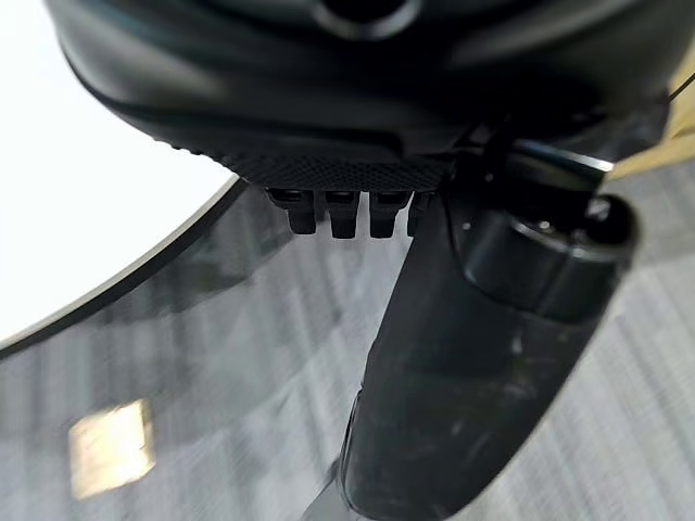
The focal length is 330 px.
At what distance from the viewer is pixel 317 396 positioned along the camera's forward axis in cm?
59.8

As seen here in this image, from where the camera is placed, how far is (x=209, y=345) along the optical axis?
62.4cm

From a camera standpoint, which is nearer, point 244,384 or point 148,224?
point 148,224

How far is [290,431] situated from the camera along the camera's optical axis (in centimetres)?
57.7

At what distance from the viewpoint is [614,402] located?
1.966 feet

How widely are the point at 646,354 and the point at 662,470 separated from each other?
201mm

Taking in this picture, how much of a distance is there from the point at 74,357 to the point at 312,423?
0.461 metres

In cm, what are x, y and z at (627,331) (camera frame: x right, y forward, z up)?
(52.2, 64.6, -11.2)

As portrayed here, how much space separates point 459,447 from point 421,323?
0.030 meters

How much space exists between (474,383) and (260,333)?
620 millimetres

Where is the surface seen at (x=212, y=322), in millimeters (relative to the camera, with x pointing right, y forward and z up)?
(-291, 639, -94)

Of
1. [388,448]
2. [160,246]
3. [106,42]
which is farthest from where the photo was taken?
[160,246]

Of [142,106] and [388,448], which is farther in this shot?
[388,448]

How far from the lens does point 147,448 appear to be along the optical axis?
564 mm

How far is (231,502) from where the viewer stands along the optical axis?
54.0cm

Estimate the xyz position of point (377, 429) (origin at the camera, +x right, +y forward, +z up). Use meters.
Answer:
(0.004, 0.080, -0.038)

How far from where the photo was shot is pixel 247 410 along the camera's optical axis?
58.8cm

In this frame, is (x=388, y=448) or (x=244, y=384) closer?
(x=388, y=448)

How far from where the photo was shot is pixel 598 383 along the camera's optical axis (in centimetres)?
61.0

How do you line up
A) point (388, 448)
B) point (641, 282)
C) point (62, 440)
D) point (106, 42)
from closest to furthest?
1. point (106, 42)
2. point (388, 448)
3. point (62, 440)
4. point (641, 282)

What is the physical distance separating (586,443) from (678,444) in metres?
0.169

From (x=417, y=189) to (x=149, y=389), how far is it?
0.688 meters

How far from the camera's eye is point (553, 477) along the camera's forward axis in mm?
556
